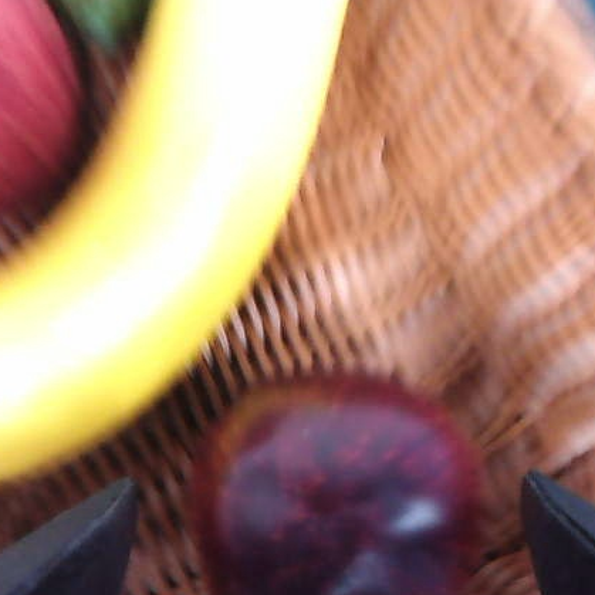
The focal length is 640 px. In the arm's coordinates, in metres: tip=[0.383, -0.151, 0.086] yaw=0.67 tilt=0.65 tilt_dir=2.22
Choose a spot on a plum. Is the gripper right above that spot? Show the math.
Plum: at (335, 521)
Spot straight below the gripper: (336, 493)
Error right in the picture ≈ 0.000 m
Error up in the picture ≈ -0.005 m
Picture right, in the arm's axes = (cos(yaw), sin(yaw)) = (cos(0.67), sin(0.67)) = (0.784, 0.621)
Picture up, in the arm's axes = (-sin(yaw), cos(yaw)) = (-0.621, 0.784)
Move = error right × picture right + error up × picture up = 0.000 × (0.784, 0.621) + (-0.005) × (-0.621, 0.784) = (0.003, -0.004) m
New position = tip + move = (0.383, -0.151) + (0.003, -0.004) = (0.386, -0.155) m
Length of the move = √(0.003² + (-0.004)²) = 0.005 m
Lined up (within 0.02 m)? 0.005 < 0.02, so yes
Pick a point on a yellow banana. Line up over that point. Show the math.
Yellow banana: at (107, 281)
Spot straight below the gripper: (336, 493)
Error right in the picture ≈ -0.048 m
Error up in the picture ≈ 0.044 m
Picture right, in the arm's axes = (cos(yaw), sin(yaw)) = (cos(0.67), sin(0.67)) = (0.784, 0.621)
Picture up, in the arm's axes = (-sin(yaw), cos(yaw)) = (-0.621, 0.784)
Move = error right × picture right + error up × picture up = -0.048 × (0.784, 0.621) + 0.044 × (-0.621, 0.784) = (-0.065, 0.005) m
New position = tip + move = (0.383, -0.151) + (-0.065, 0.005) = (0.318, -0.146) m
Length of the move = √((-0.065)² + 0.005²) = 0.065 m
Lined up before moving (within 0.02 m)? 0.065 ≥ 0.02, so no
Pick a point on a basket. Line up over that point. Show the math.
Basket: at (548, 281)
Spot straight below the gripper: (336, 493)
Error right in the picture ≈ 0.053 m
Error up in the picture ≈ 0.050 m
Picture right, in the arm's axes = (cos(yaw), sin(yaw)) = (cos(0.67), sin(0.67)) = (0.784, 0.621)
Picture up, in the arm's axes = (-sin(yaw), cos(yaw)) = (-0.621, 0.784)
Move = error right × picture right + error up × picture up = 0.053 × (0.784, 0.621) + 0.050 × (-0.621, 0.784) = (0.011, 0.072) m
New position = tip + move = (0.383, -0.151) + (0.011, 0.072) = (0.394, -0.079) m
Length of the move = √(0.011² + 0.072²) = 0.073 m
Lined up before moving (within 0.02 m)? 0.073 ≥ 0.02, so no
